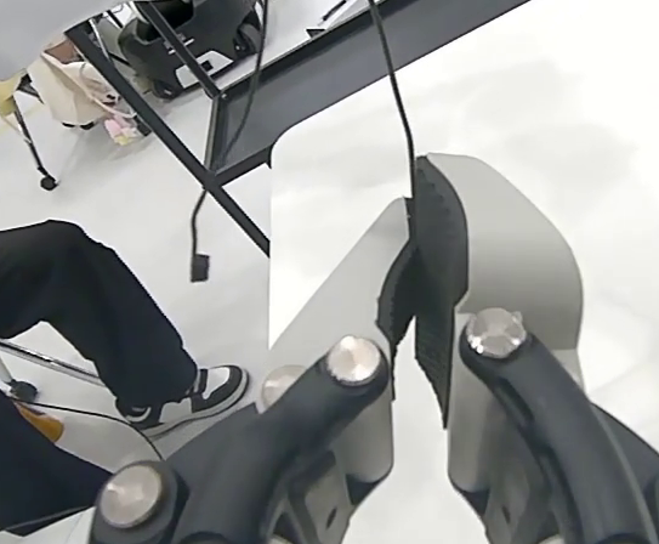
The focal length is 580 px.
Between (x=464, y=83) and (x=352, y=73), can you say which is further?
(x=352, y=73)

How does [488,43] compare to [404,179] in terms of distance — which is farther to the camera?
[488,43]

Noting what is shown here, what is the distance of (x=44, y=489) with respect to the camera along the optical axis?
2.795 ft

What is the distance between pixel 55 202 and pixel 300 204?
186.2cm

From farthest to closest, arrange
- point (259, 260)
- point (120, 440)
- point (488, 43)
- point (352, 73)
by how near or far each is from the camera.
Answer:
point (259, 260) → point (120, 440) → point (352, 73) → point (488, 43)

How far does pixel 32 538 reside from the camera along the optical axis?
801 mm

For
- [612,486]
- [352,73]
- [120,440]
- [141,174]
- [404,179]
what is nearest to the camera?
[612,486]

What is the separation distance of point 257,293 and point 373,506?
3.300ft

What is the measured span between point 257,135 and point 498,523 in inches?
35.83

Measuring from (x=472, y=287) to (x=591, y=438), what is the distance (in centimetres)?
2.8

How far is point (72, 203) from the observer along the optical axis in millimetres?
2043

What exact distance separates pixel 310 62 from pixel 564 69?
0.685 metres

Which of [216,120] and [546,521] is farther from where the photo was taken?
[216,120]

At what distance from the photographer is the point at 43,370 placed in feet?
4.539

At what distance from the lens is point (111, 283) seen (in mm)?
979

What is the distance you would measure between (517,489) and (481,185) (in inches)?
1.85

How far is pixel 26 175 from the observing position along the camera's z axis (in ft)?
7.900

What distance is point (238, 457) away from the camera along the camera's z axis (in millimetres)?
77

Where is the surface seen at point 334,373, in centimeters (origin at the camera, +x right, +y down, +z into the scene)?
(0.1, 1.4, 8.3)

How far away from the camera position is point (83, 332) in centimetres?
99.2

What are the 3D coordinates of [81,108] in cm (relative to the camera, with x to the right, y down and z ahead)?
(-84.5, -53.9, 210.6)

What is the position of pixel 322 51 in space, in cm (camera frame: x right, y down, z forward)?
(-2.4, -37.7, 102.7)

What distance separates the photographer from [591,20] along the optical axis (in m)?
0.433
